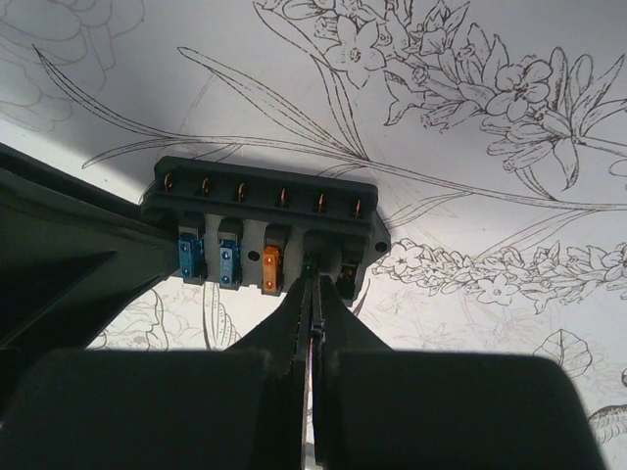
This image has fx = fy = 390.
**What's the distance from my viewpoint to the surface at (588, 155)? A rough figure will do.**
15 centimetres

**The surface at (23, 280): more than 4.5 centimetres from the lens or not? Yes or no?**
Yes

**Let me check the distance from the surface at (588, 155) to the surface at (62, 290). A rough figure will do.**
19 centimetres

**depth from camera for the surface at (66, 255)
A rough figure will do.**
11 centimetres

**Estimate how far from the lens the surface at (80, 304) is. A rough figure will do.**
12 centimetres

